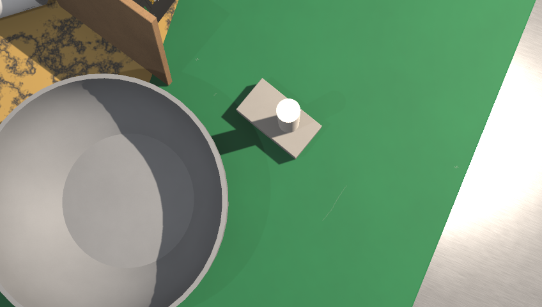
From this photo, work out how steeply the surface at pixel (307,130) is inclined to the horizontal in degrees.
0
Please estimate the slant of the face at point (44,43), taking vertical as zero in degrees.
90
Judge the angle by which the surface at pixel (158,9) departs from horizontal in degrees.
90
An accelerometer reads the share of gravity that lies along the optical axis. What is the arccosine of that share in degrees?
5
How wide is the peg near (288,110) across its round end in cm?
2.1
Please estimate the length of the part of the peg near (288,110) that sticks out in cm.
6.8
